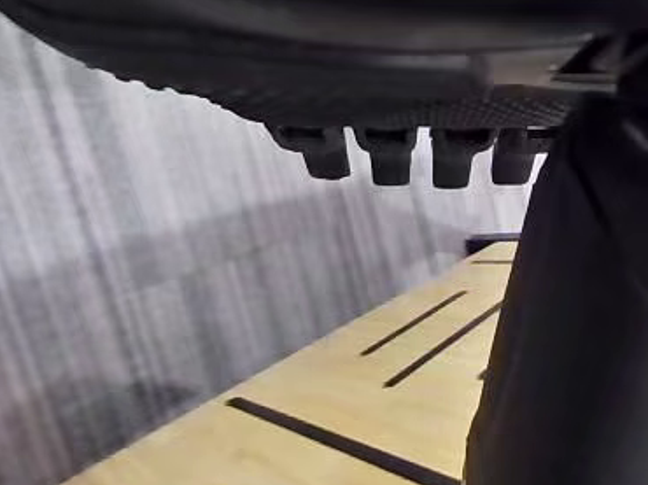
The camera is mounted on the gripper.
For this image, determine the depth of the spot at pixel (74, 422).
The spot at pixel (74, 422) sits about 0.75 meters away.
If I drew a straight line from the spot at pixel (67, 251) to the spot at pixel (140, 333), how long would it be?
Roughly 0.15 meters.
For this image, determine the depth of the spot at pixel (140, 333).
Looks like 0.80 meters.
